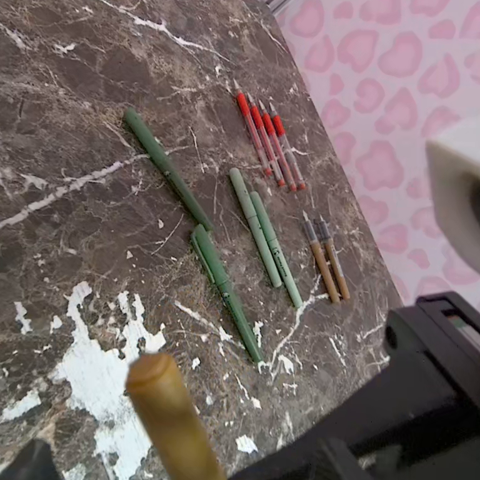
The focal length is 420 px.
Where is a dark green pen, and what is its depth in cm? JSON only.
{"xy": [131, 117], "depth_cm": 40.5}
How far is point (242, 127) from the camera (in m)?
0.569
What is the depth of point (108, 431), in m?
0.285
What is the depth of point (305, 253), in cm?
56.8
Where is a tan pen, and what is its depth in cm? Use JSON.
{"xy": [310, 234], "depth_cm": 58.1}
